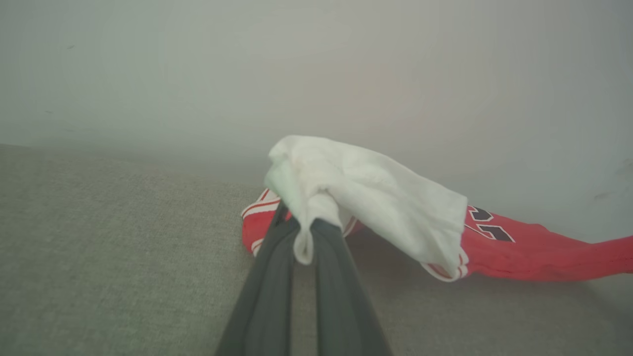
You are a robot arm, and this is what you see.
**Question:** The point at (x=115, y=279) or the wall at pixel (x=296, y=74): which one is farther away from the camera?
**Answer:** The wall at pixel (x=296, y=74).

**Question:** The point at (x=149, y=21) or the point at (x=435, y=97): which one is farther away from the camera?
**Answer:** The point at (x=435, y=97).

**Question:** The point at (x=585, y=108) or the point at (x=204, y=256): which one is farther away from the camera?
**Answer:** The point at (x=585, y=108).

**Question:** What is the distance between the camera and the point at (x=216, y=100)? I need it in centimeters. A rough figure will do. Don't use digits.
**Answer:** Thirty-seven centimetres.

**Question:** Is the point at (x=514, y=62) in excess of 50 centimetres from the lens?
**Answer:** No.

